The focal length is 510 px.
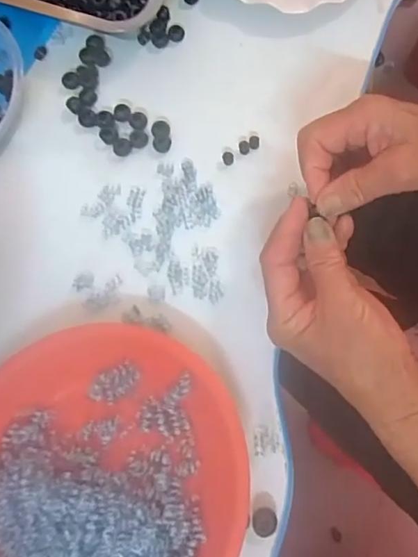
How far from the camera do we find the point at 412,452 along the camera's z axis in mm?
322

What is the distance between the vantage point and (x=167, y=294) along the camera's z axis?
41.1cm

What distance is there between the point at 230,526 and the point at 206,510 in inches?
0.71

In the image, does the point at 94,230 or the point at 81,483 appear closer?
the point at 81,483

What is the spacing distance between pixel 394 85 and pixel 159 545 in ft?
3.27

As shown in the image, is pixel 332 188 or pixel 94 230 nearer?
pixel 332 188

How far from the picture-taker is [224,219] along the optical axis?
0.42 m

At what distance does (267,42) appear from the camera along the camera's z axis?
1.465 feet

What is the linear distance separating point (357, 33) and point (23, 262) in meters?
0.36

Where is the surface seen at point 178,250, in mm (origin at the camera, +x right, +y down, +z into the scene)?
(-22, -27, 417)

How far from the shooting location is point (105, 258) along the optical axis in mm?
422

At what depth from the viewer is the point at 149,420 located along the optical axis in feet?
1.28

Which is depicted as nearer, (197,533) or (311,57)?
(197,533)

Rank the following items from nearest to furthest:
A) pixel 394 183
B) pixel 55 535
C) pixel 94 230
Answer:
pixel 394 183 < pixel 55 535 < pixel 94 230

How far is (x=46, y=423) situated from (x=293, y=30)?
379 mm

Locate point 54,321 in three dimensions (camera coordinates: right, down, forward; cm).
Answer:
(-11.1, 2.5, 41.4)

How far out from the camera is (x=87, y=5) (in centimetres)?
43.5

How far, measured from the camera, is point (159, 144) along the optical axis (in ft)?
1.42

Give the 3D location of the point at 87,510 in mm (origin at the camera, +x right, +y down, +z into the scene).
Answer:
(-69, 133, 361)

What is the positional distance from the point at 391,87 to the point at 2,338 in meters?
0.96

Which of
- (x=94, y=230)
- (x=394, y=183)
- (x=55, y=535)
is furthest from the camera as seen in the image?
(x=94, y=230)

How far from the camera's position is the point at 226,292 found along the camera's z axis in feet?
1.34

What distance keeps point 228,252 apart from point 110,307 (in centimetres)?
9.7
